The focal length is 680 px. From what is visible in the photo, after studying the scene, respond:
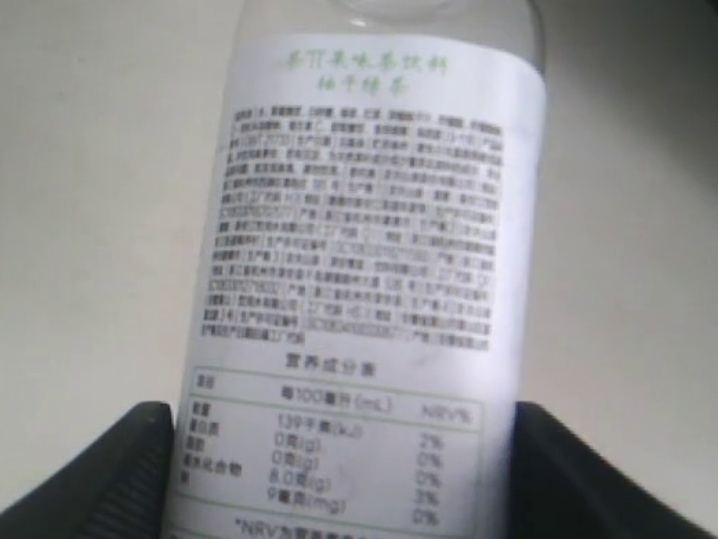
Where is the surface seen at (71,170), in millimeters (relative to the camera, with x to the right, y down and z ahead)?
(-124, -42, 289)

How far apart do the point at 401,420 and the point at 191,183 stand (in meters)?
0.217

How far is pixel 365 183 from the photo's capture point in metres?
0.104

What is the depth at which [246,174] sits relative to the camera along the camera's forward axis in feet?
0.356

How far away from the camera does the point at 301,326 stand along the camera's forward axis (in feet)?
0.332

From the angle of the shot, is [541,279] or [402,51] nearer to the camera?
[402,51]

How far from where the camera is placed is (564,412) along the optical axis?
1.005 ft

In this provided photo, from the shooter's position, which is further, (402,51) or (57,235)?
(57,235)

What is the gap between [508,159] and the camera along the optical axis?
0.109 meters

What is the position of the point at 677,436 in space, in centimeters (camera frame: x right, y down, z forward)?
(14.0, 7.4, 31.0)

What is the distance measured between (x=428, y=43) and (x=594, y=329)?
228 mm

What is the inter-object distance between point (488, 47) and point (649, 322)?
233 mm

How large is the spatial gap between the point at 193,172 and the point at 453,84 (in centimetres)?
20.5

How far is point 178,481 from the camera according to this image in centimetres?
10.5

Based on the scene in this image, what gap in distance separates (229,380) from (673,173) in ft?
0.872

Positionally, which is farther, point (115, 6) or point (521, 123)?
point (115, 6)

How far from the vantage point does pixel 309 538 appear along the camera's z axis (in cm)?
9.6

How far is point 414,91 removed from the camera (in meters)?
0.106

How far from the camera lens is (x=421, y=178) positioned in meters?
0.104

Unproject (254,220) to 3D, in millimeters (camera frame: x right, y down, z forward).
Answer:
(-16, -8, 106)

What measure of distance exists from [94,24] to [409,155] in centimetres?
23.7
